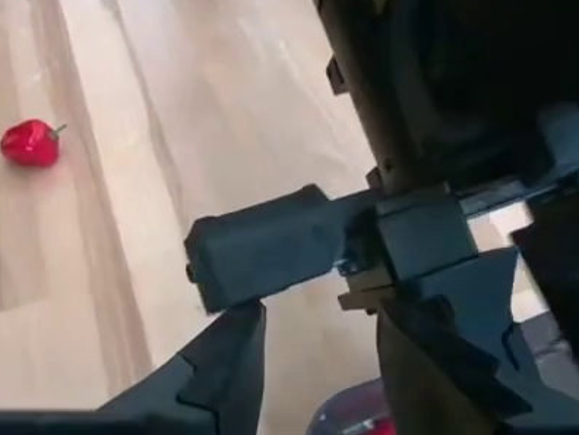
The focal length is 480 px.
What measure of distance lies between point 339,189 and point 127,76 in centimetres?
19.1

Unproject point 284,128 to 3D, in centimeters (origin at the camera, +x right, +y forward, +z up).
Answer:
(-0.4, 35.5, 6.6)

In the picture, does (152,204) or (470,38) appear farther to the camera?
(152,204)

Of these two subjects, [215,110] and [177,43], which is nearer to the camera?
[215,110]

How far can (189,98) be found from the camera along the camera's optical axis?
1.198ft

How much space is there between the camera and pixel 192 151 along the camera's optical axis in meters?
0.338

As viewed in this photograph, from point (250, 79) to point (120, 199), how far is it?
14.3 centimetres

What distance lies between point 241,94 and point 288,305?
176mm

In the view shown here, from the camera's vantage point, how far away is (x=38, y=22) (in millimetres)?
403

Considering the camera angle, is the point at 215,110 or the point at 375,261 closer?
the point at 375,261

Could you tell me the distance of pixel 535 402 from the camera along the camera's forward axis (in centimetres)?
6.2

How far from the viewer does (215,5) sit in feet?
1.407

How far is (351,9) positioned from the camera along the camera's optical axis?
0.140 meters

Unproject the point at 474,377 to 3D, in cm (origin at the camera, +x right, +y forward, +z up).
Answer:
(2.7, 7.0, -2.4)

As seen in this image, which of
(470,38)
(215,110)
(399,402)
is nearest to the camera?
(399,402)

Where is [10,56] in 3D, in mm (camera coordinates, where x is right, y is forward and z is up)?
(-224, 379, 129)

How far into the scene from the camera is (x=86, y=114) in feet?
1.151

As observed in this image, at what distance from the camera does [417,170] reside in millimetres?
133

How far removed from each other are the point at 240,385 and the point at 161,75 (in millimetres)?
348

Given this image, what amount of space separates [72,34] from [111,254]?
21.7 cm

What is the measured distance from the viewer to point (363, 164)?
34.1 cm

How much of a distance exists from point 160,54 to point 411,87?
308mm

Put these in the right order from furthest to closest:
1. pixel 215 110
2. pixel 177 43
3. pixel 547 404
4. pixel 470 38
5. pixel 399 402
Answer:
pixel 177 43
pixel 215 110
pixel 470 38
pixel 399 402
pixel 547 404
